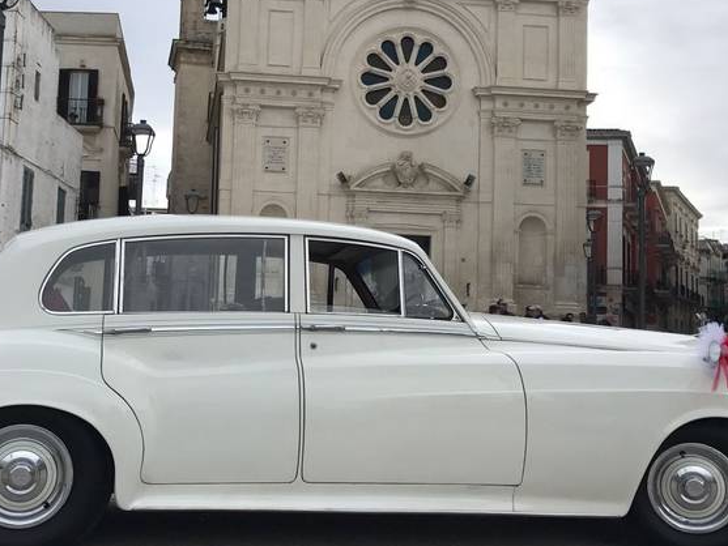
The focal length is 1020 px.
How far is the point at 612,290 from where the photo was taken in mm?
58564

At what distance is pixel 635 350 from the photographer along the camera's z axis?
501 centimetres

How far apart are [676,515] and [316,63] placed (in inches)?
1168

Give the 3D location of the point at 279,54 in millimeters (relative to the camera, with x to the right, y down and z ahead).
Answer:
(-2796, -7209, 33178)

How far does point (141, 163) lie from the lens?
51.8 ft

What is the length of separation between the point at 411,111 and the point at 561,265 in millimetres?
7064

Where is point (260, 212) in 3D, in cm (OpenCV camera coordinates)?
(-331, -195, 3239)

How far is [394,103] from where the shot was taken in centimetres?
3421

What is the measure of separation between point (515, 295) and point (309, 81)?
9615 mm

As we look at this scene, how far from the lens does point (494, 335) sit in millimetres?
4900

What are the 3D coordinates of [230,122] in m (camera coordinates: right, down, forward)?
(-4.29, -4.87, 32.40)

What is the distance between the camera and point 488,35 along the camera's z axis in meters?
34.2

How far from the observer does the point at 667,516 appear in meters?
4.96

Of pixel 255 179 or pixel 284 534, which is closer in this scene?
pixel 284 534

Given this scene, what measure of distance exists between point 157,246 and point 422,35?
30786 mm

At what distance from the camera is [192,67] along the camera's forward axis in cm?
4536

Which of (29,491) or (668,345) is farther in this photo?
(668,345)

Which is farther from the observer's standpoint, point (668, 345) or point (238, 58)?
point (238, 58)

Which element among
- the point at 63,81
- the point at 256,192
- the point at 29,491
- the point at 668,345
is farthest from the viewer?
the point at 63,81

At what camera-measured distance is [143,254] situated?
468cm

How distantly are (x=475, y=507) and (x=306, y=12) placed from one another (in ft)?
99.3

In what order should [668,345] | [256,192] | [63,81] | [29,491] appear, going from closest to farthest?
[29,491] < [668,345] < [256,192] < [63,81]

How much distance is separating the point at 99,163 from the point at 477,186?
15.4 metres
